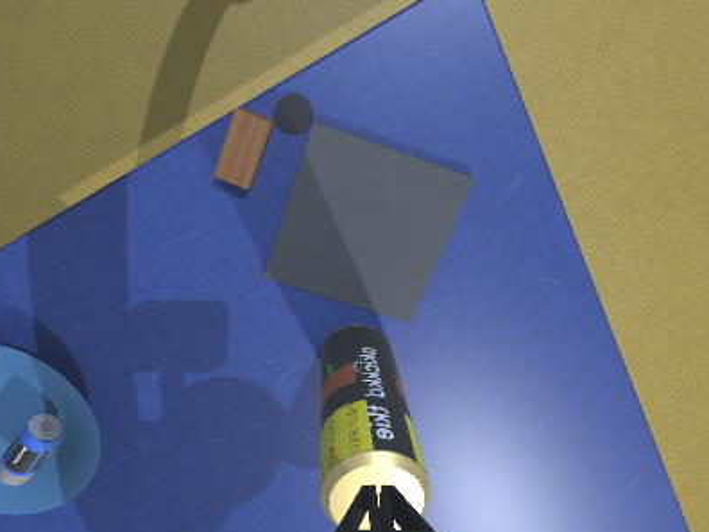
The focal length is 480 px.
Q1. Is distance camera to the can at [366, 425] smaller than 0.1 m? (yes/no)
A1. No

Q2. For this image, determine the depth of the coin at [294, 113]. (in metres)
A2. 0.290

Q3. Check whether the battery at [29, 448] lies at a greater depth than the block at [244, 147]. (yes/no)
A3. Yes

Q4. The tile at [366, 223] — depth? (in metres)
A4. 0.314

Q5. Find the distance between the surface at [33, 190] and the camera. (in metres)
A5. 1.105

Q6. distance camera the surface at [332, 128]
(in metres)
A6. 0.292

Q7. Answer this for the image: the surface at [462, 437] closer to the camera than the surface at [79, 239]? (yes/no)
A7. No

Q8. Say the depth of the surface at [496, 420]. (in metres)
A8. 0.383

